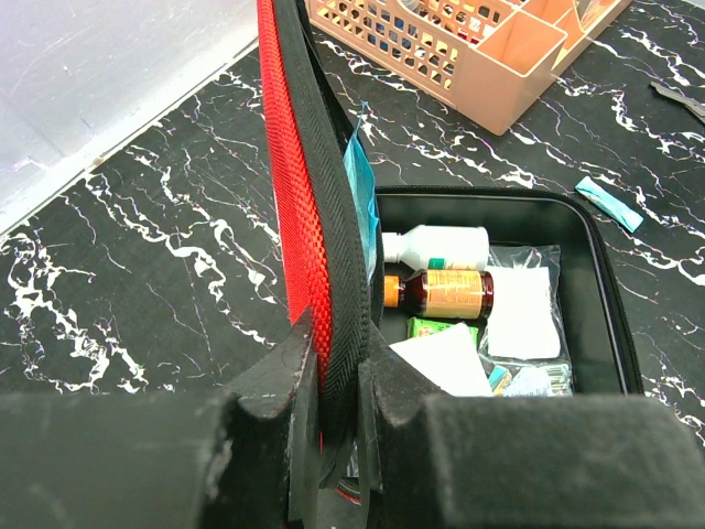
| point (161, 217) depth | 483 mm |
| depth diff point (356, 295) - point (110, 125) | -427 mm |
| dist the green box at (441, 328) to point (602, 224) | 227 mm |
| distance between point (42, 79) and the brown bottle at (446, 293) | 465 mm |
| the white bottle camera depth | 400 mm |
